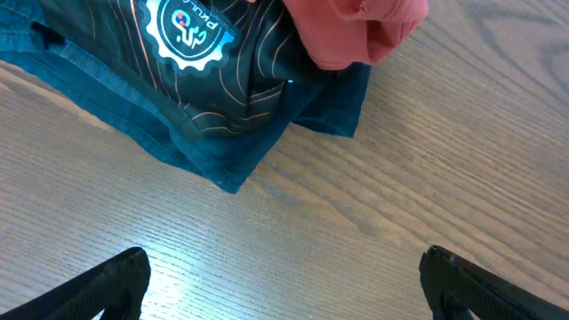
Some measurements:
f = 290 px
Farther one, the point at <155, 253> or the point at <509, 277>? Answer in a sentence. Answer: Comparing the point at <509, 277> and the point at <155, 253>, the more distant object is the point at <509, 277>.
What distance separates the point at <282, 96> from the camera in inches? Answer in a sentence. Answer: From the lens, the point at <282, 96> is about 8.2 inches away.
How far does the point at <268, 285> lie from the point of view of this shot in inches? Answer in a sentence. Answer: The z-distance from the camera to the point at <268, 285> is 9.5 inches.
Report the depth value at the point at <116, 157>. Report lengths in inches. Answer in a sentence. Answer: Relative to the camera, the point at <116, 157> sits at a depth of 8.9 inches.
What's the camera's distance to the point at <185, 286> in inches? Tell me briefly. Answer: The point at <185, 286> is at a depth of 9.1 inches.
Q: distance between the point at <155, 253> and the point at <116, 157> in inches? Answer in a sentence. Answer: The vector from the point at <155, 253> to the point at <116, 157> has a length of 3.2 inches.
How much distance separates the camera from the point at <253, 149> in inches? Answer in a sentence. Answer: The z-distance from the camera to the point at <253, 149> is 8.6 inches.
